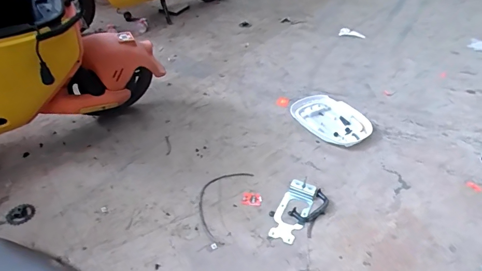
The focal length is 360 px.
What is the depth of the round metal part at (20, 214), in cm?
116.5
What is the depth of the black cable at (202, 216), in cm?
126.0
